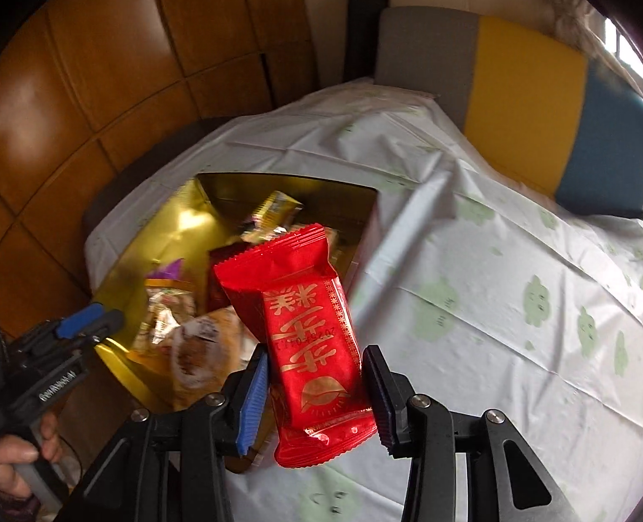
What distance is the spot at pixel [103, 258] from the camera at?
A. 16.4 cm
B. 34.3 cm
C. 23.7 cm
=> B.
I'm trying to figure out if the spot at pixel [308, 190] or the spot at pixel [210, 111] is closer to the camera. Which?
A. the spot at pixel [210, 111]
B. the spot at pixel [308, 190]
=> B.
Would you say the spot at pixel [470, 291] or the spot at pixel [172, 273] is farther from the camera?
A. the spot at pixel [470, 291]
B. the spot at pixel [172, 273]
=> B.
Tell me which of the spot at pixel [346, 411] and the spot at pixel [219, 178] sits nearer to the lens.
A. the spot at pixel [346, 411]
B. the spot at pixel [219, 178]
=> A.
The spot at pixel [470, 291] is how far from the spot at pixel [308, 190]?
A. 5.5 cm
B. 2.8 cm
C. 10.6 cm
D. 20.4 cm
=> D.
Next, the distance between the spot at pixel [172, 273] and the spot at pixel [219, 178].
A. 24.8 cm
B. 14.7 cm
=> B.
